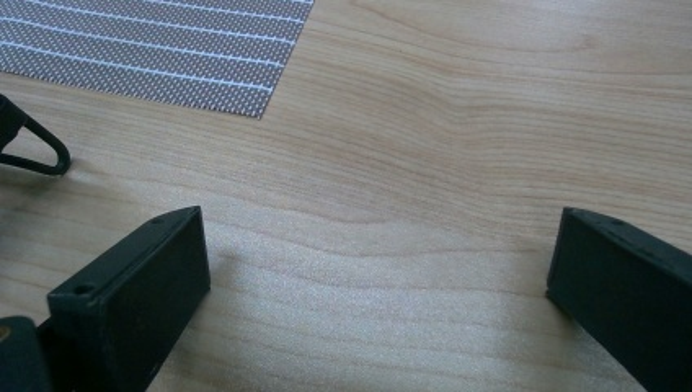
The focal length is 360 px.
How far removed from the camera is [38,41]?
141 millimetres

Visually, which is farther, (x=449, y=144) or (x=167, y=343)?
(x=449, y=144)

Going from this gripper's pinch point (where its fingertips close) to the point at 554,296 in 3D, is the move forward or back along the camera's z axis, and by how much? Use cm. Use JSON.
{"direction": "back", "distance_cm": 1.8}

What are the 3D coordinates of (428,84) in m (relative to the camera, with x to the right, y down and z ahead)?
(0.030, -0.041, 0.129)

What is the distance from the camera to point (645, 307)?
0.06m

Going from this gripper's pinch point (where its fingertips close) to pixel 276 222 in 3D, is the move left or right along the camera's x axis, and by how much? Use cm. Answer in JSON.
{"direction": "left", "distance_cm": 2.9}

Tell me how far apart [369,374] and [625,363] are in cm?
5.4

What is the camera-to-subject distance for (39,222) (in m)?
0.11

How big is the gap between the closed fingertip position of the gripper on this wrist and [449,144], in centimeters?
3.6

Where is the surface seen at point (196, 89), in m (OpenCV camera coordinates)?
(-0.054, -0.039, 0.129)

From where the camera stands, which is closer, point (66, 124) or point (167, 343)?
point (167, 343)

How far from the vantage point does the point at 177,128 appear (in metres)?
0.12

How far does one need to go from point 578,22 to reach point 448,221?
0.356 feet

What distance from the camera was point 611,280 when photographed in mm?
68

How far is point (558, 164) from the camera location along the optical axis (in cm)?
11.5

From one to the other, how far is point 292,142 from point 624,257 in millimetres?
92

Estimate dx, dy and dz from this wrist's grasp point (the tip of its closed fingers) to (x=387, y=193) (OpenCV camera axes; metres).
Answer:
(0.004, -0.007, -0.002)

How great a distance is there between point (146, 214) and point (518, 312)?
0.11m

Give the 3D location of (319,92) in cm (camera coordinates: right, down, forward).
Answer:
(-0.9, -3.7, 12.8)

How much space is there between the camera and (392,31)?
14.2 centimetres

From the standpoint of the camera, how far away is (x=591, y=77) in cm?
13.1

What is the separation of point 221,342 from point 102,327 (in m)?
0.04

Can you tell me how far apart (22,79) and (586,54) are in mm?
215

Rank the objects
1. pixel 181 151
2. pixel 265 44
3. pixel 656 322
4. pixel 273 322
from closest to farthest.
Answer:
1. pixel 656 322
2. pixel 273 322
3. pixel 181 151
4. pixel 265 44

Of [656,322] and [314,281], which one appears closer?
[656,322]

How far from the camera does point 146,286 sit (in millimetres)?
62

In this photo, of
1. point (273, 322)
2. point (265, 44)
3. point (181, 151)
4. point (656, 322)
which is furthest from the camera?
point (265, 44)
